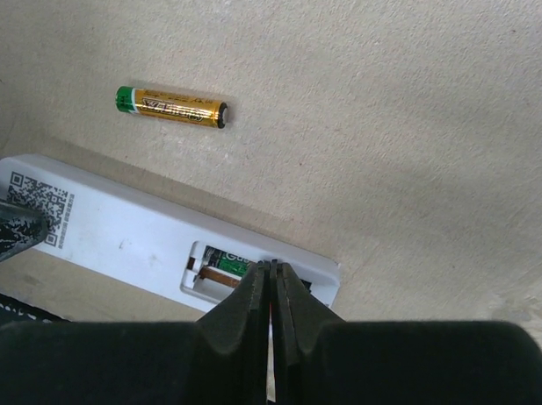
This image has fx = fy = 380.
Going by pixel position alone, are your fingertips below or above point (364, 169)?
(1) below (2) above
(1)
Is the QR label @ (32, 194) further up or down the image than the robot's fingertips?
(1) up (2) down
(1)
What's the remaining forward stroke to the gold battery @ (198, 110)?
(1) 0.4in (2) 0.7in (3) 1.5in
(3)
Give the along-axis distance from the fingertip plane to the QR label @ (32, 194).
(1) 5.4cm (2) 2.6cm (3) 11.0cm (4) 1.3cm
(2)
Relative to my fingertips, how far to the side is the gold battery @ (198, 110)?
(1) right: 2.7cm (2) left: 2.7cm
(2)
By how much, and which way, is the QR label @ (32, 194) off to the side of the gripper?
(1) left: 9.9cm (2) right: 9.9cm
(1)
